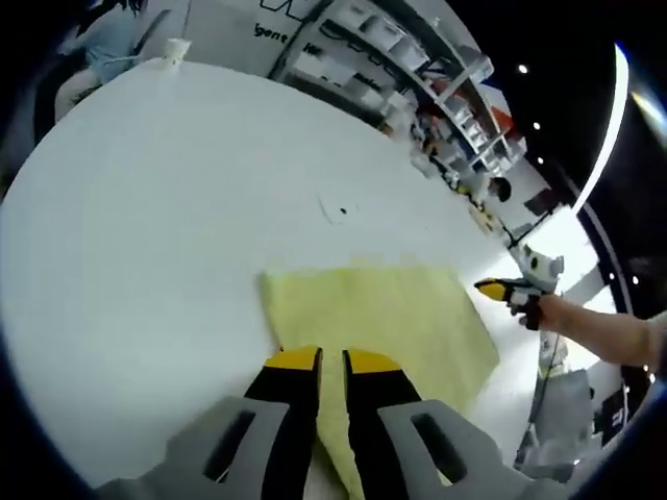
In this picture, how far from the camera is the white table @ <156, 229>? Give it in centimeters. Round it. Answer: 13cm
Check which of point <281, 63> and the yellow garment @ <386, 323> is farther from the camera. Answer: point <281, 63>
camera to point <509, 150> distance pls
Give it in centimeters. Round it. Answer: 280cm
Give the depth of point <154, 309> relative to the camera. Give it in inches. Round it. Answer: 4in
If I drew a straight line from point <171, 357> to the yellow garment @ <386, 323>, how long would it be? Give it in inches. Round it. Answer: 7in
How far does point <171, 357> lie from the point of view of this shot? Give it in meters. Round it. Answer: 0.09m
